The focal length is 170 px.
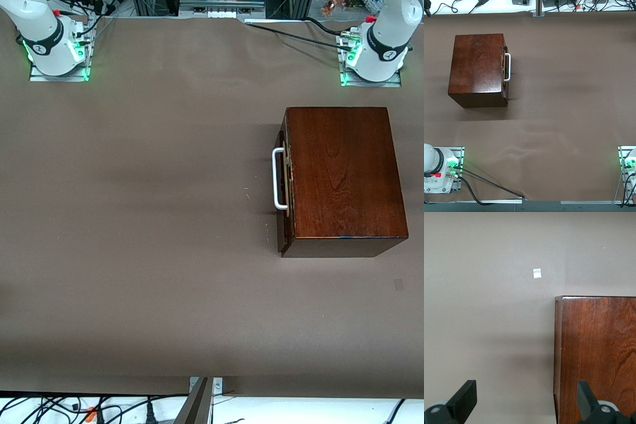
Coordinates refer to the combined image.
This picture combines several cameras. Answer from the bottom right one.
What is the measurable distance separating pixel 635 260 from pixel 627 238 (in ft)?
0.246

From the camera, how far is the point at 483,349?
0.594 meters

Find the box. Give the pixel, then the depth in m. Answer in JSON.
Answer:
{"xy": [615, 358], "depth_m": 0.359}

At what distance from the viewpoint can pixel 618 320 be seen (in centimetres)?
35.1

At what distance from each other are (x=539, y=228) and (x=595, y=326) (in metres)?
0.370

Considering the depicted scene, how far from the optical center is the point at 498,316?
0.578 metres

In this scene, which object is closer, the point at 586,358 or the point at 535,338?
the point at 586,358

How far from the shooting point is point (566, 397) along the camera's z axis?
0.375 m

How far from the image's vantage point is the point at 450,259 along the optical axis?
568 mm

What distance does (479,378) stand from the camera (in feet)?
1.984

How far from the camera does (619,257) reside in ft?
1.758

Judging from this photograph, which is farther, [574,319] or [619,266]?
[619,266]

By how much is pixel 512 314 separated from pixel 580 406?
0.460m

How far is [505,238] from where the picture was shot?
21.68 inches

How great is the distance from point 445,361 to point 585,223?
655 millimetres

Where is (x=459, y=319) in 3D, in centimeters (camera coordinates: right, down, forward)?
(-23.9, 0.4, 58.7)

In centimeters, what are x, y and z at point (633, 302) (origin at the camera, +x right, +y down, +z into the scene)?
(21.6, -3.2, 34.6)

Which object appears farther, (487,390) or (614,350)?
(487,390)
